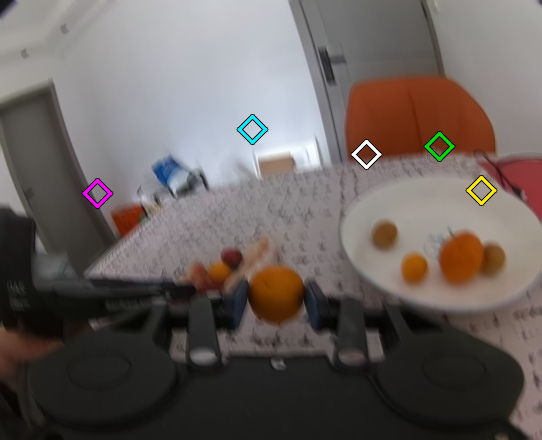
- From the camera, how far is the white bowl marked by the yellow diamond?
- 22.1 centimeters.
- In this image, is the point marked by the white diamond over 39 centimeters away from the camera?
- Yes.
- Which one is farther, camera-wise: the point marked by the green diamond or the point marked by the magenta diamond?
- The point marked by the magenta diamond.
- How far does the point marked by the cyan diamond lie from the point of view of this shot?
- 172.2 centimeters.
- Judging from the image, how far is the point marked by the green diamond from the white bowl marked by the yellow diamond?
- 50.7 centimeters.
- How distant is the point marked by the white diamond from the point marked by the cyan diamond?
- 127.5 centimeters.
